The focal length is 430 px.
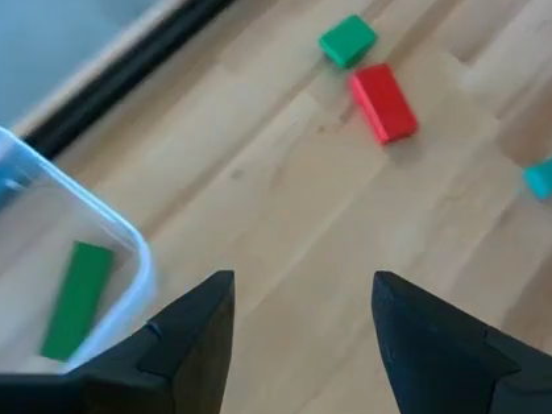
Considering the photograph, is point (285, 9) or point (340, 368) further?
point (285, 9)

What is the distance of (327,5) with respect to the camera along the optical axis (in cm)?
36.9

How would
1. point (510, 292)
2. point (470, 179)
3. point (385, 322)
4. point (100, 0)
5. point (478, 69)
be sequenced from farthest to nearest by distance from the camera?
1. point (100, 0)
2. point (478, 69)
3. point (470, 179)
4. point (510, 292)
5. point (385, 322)

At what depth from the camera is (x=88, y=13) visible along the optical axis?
1.358 m

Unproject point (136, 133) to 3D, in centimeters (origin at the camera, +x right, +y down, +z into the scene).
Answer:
(-10.8, -5.6, 32.8)

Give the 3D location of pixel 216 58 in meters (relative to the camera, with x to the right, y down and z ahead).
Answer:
(-0.048, -0.120, 0.349)

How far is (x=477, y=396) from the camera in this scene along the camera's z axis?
0.065m

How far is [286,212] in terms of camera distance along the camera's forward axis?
0.318 m

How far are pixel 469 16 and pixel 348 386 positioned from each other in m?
0.323

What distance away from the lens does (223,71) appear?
0.347 m

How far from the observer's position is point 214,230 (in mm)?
312

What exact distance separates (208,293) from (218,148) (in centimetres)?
25.0

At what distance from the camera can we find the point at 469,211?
1.067 feet

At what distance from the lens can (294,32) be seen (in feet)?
1.181

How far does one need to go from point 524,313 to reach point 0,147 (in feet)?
1.233

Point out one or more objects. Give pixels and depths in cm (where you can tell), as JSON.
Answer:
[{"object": "green bar", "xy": [81, 298], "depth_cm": 27.8}, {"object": "clear bin", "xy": [46, 228]}]

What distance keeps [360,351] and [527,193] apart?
0.180 meters
